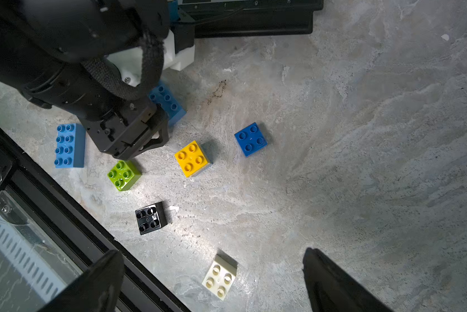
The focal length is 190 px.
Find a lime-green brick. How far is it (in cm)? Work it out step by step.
Pixel: (123, 175)
Edges: (114, 184), (133, 165)
Size in the image = sqrt((133 - 114)^2 + (184 - 165)^2) = 27 px
True size: about 3.6 cm
Distance = focal length * true size / size in the image = 190 * 3.6 / 27 = 25.3 cm
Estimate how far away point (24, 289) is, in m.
0.29
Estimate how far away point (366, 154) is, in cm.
23.5
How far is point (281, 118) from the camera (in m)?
0.25
